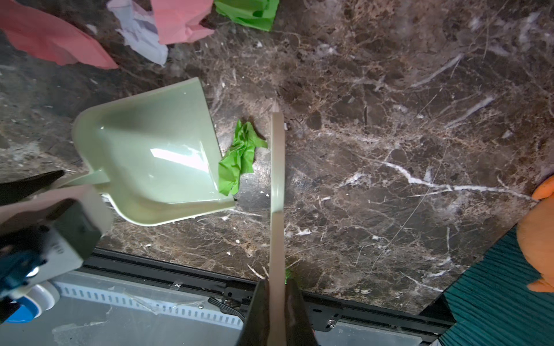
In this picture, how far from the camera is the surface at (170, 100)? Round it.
Depth: 7 inches.
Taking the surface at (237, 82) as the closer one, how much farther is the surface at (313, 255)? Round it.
The surface at (313, 255) is 4 inches farther back.
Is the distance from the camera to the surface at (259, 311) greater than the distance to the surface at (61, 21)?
No
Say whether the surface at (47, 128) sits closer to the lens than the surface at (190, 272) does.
Yes
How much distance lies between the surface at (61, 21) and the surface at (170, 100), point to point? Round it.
approx 3 inches
